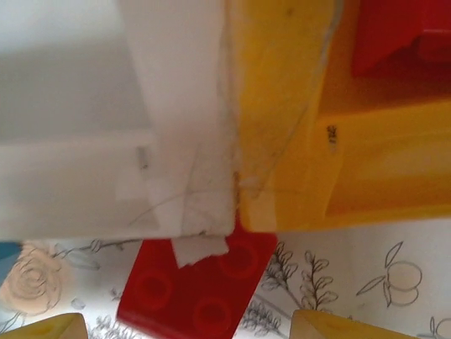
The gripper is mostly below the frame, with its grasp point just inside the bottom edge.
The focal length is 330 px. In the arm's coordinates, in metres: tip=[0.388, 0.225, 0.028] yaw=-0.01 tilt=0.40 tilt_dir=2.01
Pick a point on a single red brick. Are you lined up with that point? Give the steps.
Single red brick: at (195, 294)
Where the gripper would land: (188, 326)
Gap right in the image ≈ 0.003 m
Gap up in the image ≈ 0.013 m
Image right, in the arm's axes = (cos(yaw), sin(yaw)) = (cos(-0.01), sin(-0.01)) = (1.000, -0.010)
Image up, in the arm's axes = (-sin(yaw), cos(yaw)) = (0.010, 1.000)
Move = gap right × image right + gap up × image up = 0.003 × (1.000, -0.010) + 0.013 × (0.010, 1.000) = (0.003, 0.013) m
New position = tip + move = (0.388, 0.225) + (0.003, 0.013) = (0.391, 0.238) m
Length of the move = √(0.003² + 0.013²) = 0.013 m
Lined up (within 0.02 m)? 0.013 < 0.02, so yes
